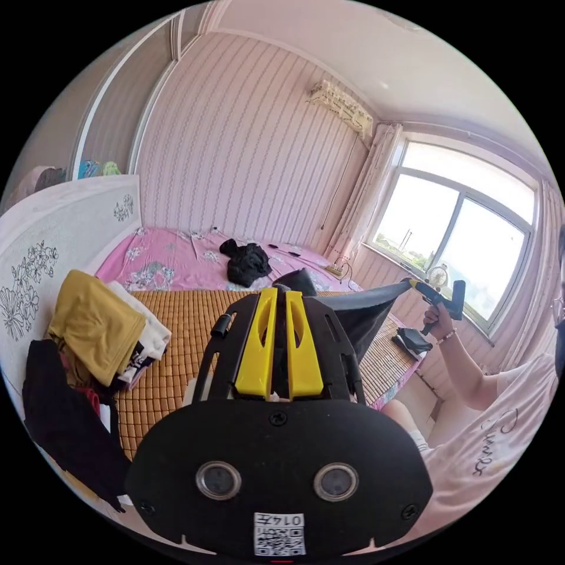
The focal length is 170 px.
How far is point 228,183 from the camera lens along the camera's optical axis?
4.738ft

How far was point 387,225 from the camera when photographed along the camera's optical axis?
6.990 ft

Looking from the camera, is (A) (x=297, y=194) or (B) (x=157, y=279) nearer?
(B) (x=157, y=279)

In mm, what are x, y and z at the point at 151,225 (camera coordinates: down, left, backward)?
(-643, 1400, -1320)

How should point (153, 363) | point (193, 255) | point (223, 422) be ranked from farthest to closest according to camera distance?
point (193, 255) > point (153, 363) > point (223, 422)

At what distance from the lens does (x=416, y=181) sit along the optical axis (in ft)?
5.288

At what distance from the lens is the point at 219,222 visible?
1.680 meters

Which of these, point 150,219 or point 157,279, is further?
point 150,219

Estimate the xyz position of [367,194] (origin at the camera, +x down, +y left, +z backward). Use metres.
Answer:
(-1.280, -1.130, -1.914)

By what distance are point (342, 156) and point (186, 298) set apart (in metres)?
2.343

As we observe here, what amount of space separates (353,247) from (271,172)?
1.507 meters

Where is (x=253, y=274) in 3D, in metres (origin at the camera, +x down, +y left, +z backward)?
(-0.095, 0.241, -1.217)

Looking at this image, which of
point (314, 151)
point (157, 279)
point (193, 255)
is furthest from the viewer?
point (314, 151)

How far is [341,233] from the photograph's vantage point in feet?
7.515

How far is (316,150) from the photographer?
5.033 feet

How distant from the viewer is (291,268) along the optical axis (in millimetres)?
1592

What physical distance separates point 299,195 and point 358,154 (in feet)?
3.610

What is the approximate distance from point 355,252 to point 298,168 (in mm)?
1417

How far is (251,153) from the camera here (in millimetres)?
1324

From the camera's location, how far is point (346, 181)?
1965 millimetres

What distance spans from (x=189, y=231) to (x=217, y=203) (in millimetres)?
422

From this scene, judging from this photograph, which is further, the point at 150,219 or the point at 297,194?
the point at 297,194

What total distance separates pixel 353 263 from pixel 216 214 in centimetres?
194.8
